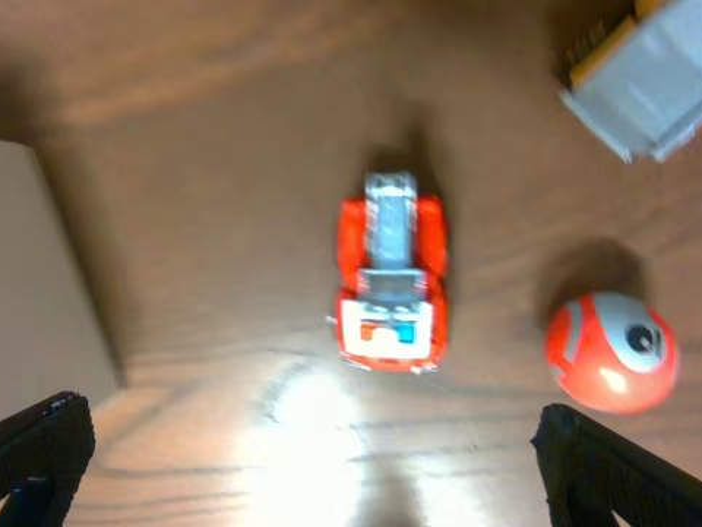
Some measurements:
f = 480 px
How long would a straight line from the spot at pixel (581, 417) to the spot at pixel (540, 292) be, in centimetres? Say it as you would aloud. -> Twenty-one centimetres
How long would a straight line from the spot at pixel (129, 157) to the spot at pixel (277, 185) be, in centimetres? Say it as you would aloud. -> Ten centimetres
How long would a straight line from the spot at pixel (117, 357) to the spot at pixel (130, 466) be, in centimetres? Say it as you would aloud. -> Eight centimetres
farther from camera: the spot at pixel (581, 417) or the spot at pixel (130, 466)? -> The spot at pixel (130, 466)
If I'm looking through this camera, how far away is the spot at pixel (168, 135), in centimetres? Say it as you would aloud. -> Thirty centimetres
